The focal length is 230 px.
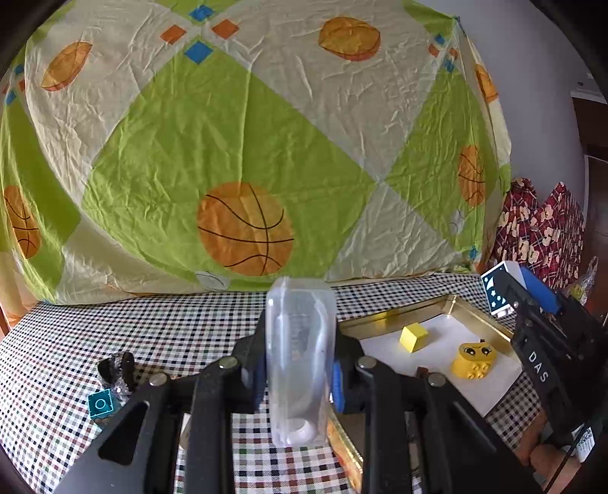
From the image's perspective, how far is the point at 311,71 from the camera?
0.291 meters

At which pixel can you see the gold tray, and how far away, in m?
(475, 315), 0.286 m

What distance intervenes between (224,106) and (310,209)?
217 mm

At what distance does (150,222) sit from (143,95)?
0.698 feet

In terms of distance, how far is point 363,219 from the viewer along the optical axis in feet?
1.335

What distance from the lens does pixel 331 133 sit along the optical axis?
0.338 m

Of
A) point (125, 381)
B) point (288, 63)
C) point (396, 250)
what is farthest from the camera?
point (396, 250)

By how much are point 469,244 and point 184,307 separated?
2.254 ft

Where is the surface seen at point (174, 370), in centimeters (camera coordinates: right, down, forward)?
(-15.5, 14.1, 24.2)

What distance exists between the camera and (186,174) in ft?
0.992

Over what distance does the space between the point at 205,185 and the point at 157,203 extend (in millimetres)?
84

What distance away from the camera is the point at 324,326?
0.076m

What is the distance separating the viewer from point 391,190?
15.78 inches

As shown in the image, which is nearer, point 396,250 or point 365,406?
point 365,406

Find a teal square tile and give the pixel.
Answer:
(101, 404)

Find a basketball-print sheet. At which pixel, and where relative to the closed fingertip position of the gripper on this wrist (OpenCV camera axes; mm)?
[247, 170], offset (-73, -169, 196)

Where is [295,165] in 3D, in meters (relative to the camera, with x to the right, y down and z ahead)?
(-0.003, -0.147, 0.343)

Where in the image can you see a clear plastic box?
(301,357)

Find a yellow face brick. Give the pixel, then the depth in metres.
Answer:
(472, 361), 0.201 metres

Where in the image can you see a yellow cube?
(413,338)

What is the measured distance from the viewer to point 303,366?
75 millimetres

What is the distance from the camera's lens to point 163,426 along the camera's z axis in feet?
0.156

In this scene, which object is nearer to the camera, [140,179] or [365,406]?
[365,406]
